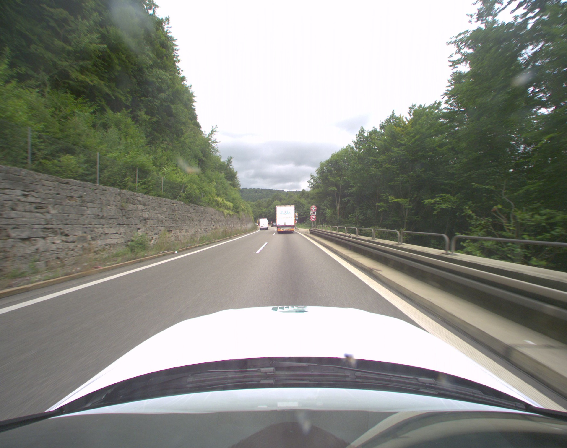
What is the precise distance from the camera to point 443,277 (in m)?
4.19

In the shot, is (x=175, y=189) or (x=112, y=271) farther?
(x=175, y=189)

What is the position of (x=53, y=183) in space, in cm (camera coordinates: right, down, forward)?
(-772, -134, 755)

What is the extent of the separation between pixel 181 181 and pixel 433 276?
58.7 feet

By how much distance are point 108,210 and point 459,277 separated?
39.8ft

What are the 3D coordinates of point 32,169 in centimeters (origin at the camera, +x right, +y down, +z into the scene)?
(-831, -177, 745)

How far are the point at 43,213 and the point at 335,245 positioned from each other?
1225cm

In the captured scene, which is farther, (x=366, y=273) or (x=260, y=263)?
(x=260, y=263)

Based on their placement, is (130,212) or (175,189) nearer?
(130,212)

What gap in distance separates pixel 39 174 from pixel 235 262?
6907mm

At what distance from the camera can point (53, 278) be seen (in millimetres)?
6074

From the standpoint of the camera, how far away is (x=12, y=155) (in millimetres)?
7070

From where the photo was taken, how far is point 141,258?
9622 millimetres

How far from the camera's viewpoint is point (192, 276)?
21.7 feet

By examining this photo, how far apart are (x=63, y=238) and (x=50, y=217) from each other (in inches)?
29.1

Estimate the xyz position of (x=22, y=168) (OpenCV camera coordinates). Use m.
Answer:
(-8.93, -1.90, 7.70)

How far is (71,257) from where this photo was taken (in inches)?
297

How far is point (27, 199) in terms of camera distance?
6.70 meters

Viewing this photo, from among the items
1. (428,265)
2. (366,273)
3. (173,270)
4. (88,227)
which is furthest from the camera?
(88,227)

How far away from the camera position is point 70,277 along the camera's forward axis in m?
6.33

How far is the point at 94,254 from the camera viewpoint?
7.84 meters

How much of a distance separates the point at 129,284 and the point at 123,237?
535cm

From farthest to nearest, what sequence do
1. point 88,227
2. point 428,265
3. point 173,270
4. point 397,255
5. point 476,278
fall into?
point 88,227
point 173,270
point 397,255
point 428,265
point 476,278
